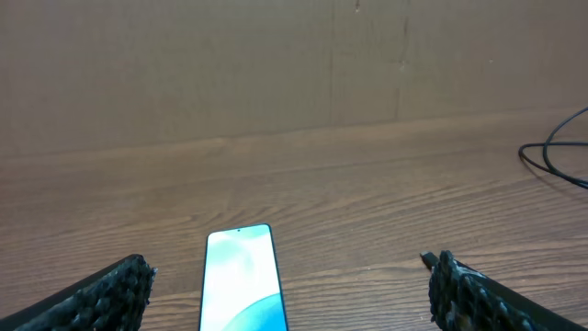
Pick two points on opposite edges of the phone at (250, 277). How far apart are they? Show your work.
Actual size ≈ 7.6 cm
Endpoints: (203, 277), (278, 277)
Apparent size = 278 - 203 = 75 px
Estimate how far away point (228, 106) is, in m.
0.59
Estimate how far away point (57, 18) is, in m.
0.49
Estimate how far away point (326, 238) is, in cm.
34.9
